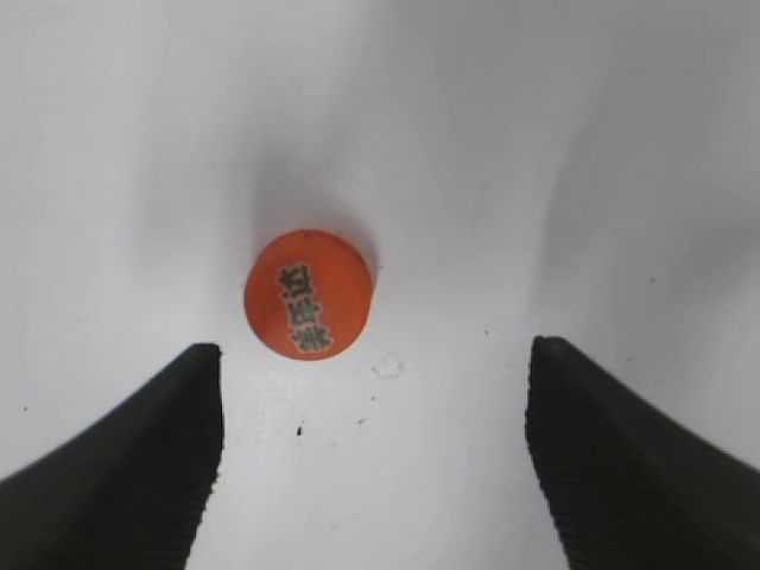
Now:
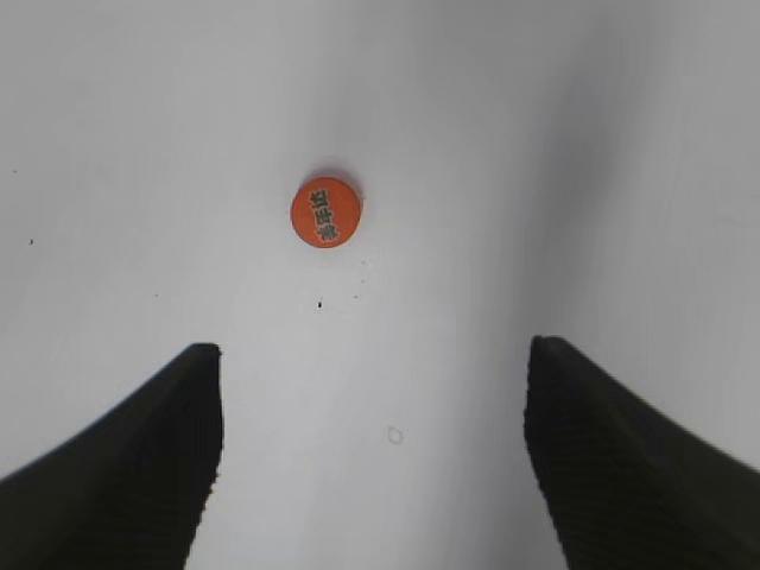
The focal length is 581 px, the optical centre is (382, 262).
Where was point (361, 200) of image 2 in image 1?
[374, 272]
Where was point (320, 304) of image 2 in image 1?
[300, 430]
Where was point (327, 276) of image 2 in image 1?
[311, 389]
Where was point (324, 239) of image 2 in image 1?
[306, 348]
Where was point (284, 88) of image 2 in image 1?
[232, 67]
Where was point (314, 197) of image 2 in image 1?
[286, 278]
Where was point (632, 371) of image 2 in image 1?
out of view
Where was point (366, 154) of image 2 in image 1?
[385, 196]
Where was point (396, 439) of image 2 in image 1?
out of view
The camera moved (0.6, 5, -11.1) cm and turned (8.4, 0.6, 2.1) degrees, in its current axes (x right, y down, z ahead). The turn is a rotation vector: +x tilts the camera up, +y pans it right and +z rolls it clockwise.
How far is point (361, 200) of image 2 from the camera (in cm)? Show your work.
In image 1: (374, 272)
Lens distortion: small
With the camera's turn undone = (374, 272) rotated by (-8.4, -0.6, -2.1) degrees = (370, 358)
Shift in y = 358 - 200 = 158 px
Pixels from centre = 358 - 262 = 96 px
Depth = (focal length * move down - pixels from centre * move ahead) / shift = (581 * 5 - 96 * (-11.1)) / 158 = (2905 - (-1065.6)) / 158 = 3970.6 / 158 = 25.1 cm
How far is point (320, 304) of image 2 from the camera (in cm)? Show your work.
In image 1: (300, 430)
Lens distortion: small
With the camera's turn undone = (300, 430) rotated by (-8.4, -0.6, -2.1) degrees = (297, 531)
Shift in y = 531 - 304 = 227 px
Pixels from centre = 531 - 262 = 269 px
Depth = (focal length * move down - pixels from centre * move ahead) / shift = (581 * 5 - 269 * (-11.1)) / 227 = (2905 - (-2985.9)) / 227 = 5890.9 / 227 = 26.0 cm
